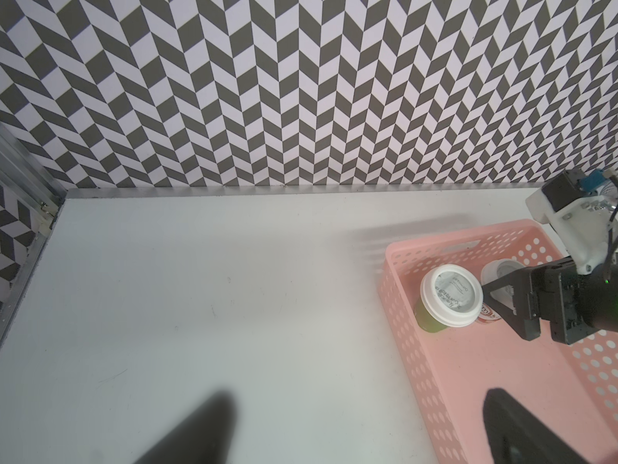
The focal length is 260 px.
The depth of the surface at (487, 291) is thirty centimetres.
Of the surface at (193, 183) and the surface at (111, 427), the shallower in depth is the surface at (111, 427).
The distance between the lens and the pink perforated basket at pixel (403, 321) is twenty-nine centimetres.
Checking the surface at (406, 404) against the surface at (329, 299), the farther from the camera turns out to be the surface at (329, 299).
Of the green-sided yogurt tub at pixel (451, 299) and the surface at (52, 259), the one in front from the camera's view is the green-sided yogurt tub at pixel (451, 299).
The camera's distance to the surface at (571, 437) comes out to twenty-six centimetres.
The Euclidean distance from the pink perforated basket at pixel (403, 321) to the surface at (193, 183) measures thirty-nine centimetres.
